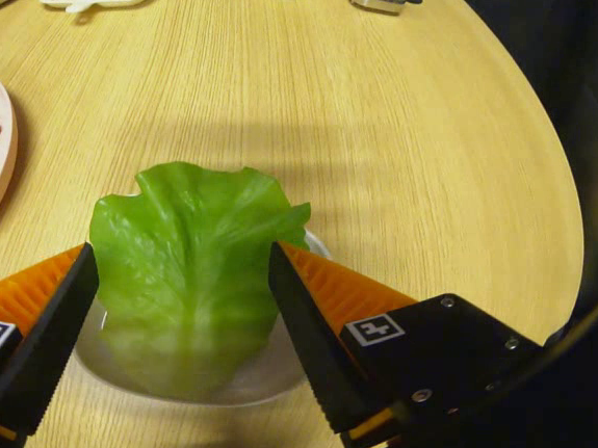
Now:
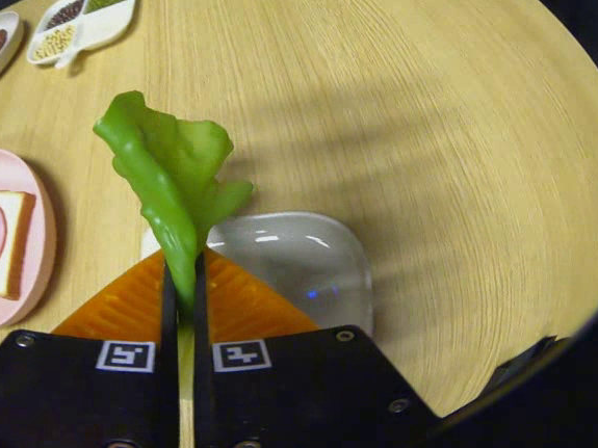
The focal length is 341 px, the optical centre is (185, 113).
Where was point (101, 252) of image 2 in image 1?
[56, 205]
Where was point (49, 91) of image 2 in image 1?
[49, 32]
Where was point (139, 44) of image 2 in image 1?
[155, 15]
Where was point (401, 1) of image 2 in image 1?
[412, 54]
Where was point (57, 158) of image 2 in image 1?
[37, 96]
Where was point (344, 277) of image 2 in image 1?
hidden
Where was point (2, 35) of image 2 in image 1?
out of view
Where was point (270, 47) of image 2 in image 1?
[283, 55]
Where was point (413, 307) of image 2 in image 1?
hidden
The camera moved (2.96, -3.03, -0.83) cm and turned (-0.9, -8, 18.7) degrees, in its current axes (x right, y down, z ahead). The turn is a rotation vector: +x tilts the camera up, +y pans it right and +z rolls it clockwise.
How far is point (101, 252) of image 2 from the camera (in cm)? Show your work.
Match in image 1: (56, 205)
Lens distortion: too large to triangulate
Depth by eye ≈ 23.1 cm
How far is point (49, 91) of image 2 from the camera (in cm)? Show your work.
Match in image 1: (49, 32)
Lens distortion: too large to triangulate
Depth by eye ≈ 37.2 cm
